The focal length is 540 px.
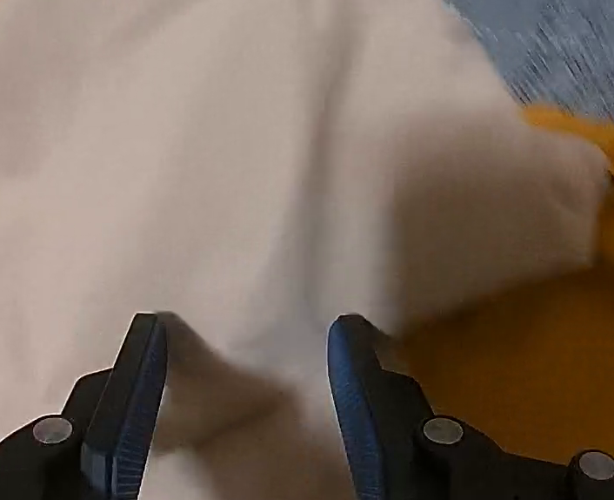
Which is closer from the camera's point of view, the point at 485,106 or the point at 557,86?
the point at 485,106

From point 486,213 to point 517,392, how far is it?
40 millimetres

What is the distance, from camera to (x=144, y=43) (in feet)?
0.41

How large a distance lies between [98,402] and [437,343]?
0.07 meters

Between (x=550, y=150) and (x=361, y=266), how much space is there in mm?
48

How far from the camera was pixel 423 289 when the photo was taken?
11.3 centimetres

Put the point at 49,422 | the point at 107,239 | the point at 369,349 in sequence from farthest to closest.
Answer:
the point at 107,239 → the point at 369,349 → the point at 49,422

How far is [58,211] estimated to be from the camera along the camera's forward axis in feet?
0.44

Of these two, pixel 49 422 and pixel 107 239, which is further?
pixel 107 239

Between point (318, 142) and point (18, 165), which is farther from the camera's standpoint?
point (18, 165)

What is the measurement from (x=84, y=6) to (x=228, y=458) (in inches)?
4.83

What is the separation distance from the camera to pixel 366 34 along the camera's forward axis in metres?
0.11

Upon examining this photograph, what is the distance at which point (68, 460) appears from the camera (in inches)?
2.92

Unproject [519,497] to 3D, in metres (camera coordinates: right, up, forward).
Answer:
(0.035, -0.040, 0.075)

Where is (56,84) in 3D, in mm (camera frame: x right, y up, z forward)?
(-68, 44, 130)

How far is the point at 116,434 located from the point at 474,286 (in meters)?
0.08

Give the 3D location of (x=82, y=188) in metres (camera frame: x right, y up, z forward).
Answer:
(-0.059, 0.015, 0.131)

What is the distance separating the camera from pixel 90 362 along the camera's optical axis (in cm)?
12.9

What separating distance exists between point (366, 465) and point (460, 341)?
0.131ft

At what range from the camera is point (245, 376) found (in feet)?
0.40

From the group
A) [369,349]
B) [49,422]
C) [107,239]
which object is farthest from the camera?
[107,239]

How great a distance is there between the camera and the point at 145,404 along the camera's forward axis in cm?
9.5

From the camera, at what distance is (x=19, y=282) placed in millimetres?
138
